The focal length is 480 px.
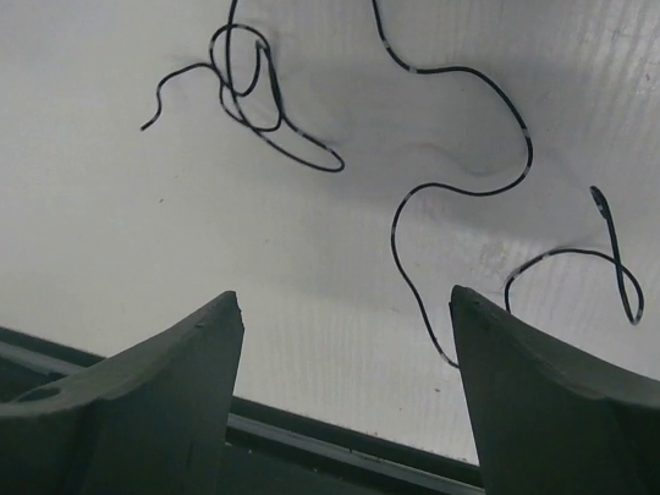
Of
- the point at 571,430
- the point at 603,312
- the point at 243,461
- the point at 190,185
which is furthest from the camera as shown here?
the point at 243,461

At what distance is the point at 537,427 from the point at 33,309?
0.998ft

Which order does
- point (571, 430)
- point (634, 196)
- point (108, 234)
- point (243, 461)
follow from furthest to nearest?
point (243, 461) > point (108, 234) > point (634, 196) > point (571, 430)

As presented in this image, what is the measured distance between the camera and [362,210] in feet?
0.618

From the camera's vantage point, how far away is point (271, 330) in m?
0.233

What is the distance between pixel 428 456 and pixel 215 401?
0.156 m

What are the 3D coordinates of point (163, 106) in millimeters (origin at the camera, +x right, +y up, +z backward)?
(-69, 58, -200)

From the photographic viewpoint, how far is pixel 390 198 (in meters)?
0.182

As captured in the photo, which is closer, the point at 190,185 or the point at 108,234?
the point at 190,185

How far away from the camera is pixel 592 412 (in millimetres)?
63

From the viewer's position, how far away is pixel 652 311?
0.540 feet

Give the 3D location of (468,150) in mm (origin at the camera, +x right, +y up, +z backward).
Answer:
(48, 34, -163)

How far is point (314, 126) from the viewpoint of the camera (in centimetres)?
18.0

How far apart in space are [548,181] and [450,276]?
5.2cm

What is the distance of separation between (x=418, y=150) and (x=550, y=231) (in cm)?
5.5

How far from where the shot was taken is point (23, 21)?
206 mm

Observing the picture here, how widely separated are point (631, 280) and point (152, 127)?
7.79 inches

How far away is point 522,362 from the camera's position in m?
0.089

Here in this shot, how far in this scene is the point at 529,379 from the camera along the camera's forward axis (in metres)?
0.086

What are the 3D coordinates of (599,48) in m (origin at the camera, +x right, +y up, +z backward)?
(0.080, 0.060, -0.137)

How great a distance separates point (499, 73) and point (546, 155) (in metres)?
0.031

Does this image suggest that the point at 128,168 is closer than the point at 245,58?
No
